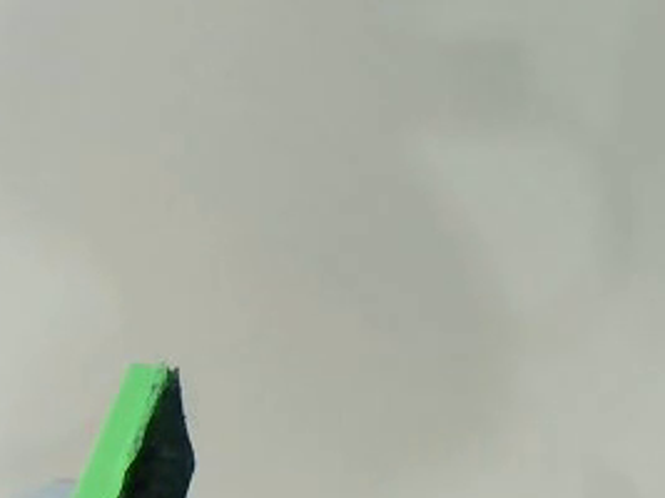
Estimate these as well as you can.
distance point (x=210, y=357) and point (x=372, y=459)
A. 0.040 metres
B. 0.069 metres
C. 0.014 metres
D. 0.024 metres
B

Quick sanity check: point (x=616, y=255) more than 0.6 metres out from the camera?
A. Yes
B. No
B

Determine the distance from point (x=616, y=255) to point (x=526, y=417).
A. 0.015 metres
B. 0.031 metres
C. 0.138 metres
D. 0.066 metres
D

If you stretched a string from point (x=232, y=36) straight to point (x=499, y=481), how long would it be?
A. 0.633 metres
B. 0.341 metres
C. 1.173 metres
D. 0.184 metres
D

At what distance from the camera does point (x=584, y=352) appear?
A. 0.662 metres
B. 0.305 metres
B

Report the depth value at point (x=499, y=481).
A. 0.166 metres
B. 0.318 metres
B

